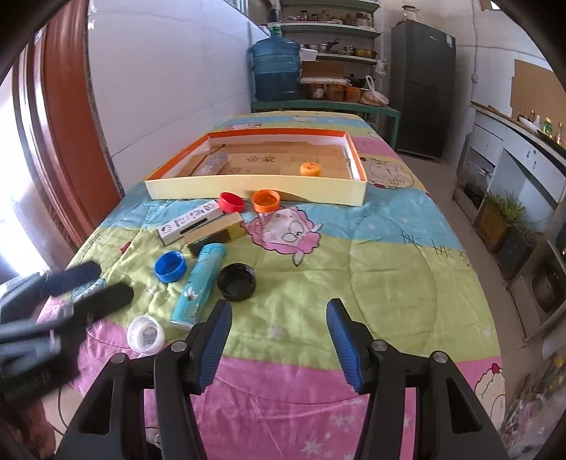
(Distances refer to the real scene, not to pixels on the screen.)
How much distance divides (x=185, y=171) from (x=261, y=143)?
0.169 meters

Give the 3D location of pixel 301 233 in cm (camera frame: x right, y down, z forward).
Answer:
(2.0, -1.4, 21.3)

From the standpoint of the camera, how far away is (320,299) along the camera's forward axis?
0.521ft

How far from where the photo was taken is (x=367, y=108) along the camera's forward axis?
911 millimetres

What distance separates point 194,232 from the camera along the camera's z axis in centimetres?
19.8

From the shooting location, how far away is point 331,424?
0.306 feet

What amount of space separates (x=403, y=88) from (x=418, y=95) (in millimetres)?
167

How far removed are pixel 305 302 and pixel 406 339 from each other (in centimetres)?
8.3

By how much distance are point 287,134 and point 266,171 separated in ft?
0.506

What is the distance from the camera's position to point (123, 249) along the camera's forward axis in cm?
20.9

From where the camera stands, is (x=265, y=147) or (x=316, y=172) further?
(x=265, y=147)

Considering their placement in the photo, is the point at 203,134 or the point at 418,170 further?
the point at 418,170

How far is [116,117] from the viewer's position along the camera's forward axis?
9.67 inches

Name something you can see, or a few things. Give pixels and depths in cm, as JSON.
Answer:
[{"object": "patterned tube", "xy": [199, 285], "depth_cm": 16.0}, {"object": "desk", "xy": [389, 255], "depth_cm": 18.7}, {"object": "orange cap", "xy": [310, 169], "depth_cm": 28.5}, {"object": "black lid", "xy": [236, 282], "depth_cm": 16.8}]

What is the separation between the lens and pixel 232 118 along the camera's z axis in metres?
0.724

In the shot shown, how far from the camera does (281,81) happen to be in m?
0.923

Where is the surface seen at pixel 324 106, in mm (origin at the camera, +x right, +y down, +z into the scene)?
(230, -737, 948)

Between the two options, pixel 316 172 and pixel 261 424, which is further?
pixel 316 172
